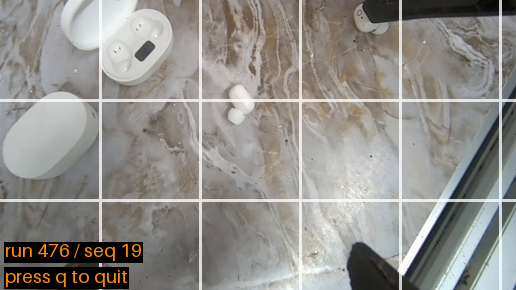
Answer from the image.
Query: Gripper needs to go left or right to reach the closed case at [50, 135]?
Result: left
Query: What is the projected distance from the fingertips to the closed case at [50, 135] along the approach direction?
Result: 0.082 metres
